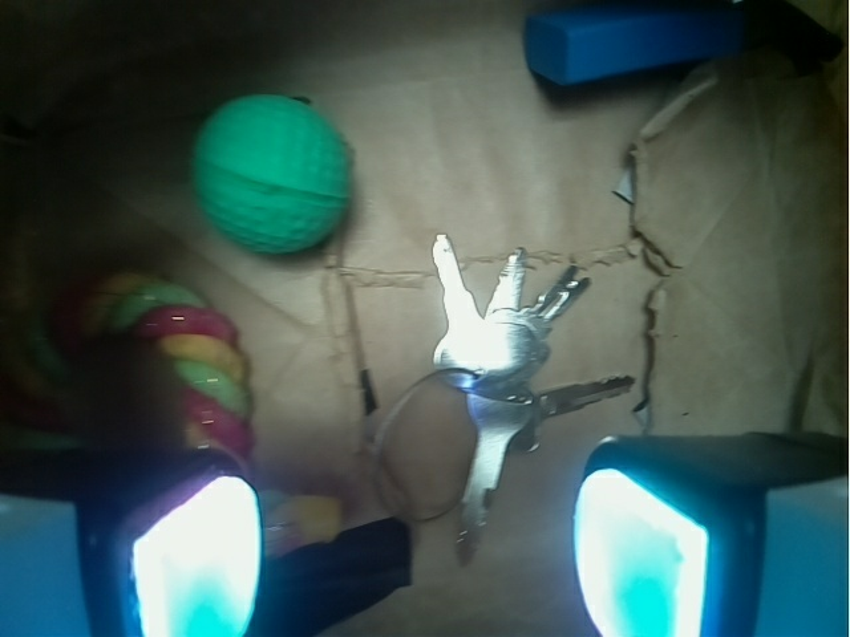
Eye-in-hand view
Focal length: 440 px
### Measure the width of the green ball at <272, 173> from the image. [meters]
0.038 m.

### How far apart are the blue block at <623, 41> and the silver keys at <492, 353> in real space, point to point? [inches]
3.9 in.

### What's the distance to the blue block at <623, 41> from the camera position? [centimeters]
11.6 cm.

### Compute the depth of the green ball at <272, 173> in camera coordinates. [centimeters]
9.8 cm.

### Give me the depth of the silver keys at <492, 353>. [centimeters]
14.2 cm.

